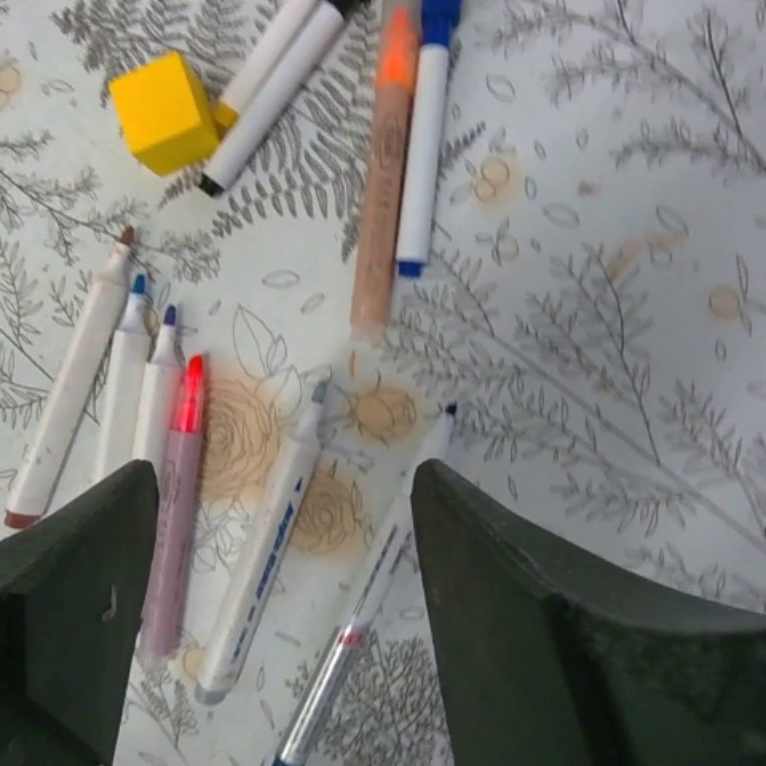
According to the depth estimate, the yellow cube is 214 millimeters from the camera.
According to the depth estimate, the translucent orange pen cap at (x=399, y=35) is 216 millimeters from the camera.
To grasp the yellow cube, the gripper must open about 28 millimeters.
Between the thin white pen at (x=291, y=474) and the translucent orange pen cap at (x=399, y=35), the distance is 142 millimeters.
